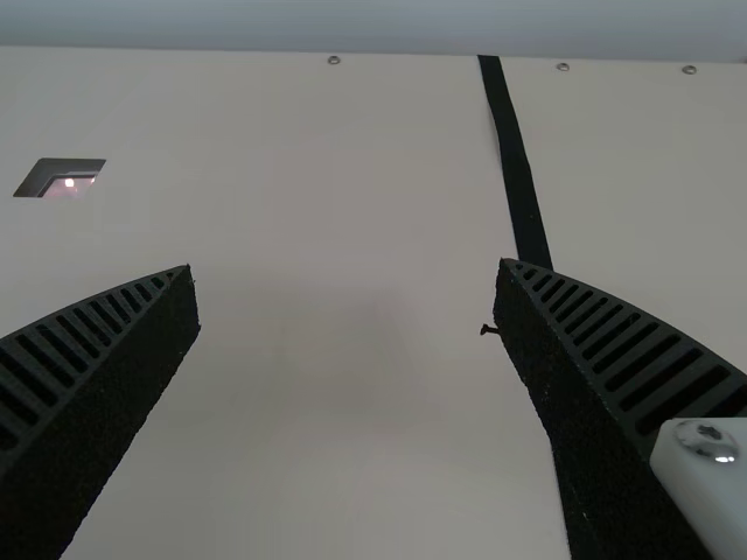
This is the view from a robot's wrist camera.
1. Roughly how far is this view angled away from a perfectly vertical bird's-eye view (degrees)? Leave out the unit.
36
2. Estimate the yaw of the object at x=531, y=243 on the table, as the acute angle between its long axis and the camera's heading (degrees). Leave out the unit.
2
